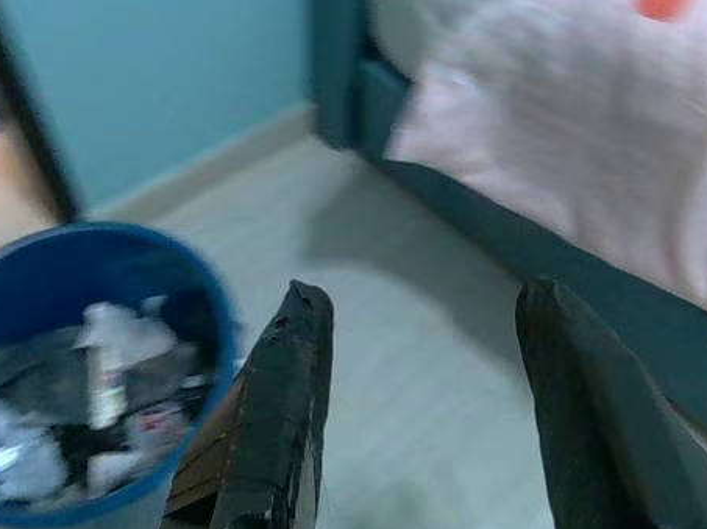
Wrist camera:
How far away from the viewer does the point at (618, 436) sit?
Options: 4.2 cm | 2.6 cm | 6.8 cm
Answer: 6.8 cm
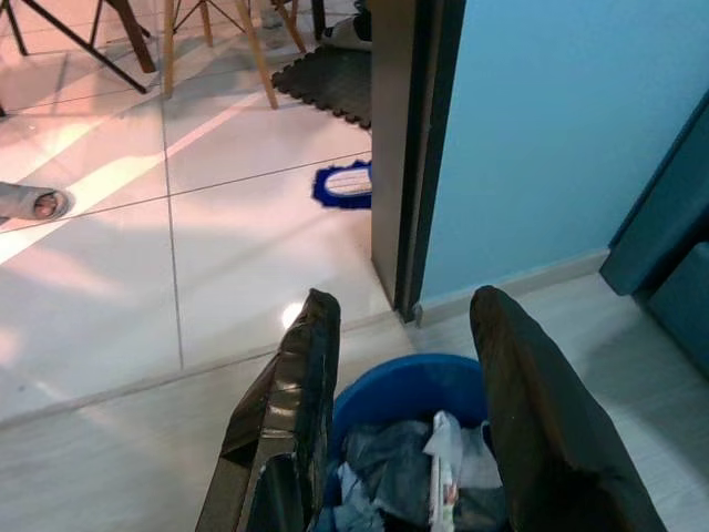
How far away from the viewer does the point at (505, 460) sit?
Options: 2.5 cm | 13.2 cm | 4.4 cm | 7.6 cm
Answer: 7.6 cm
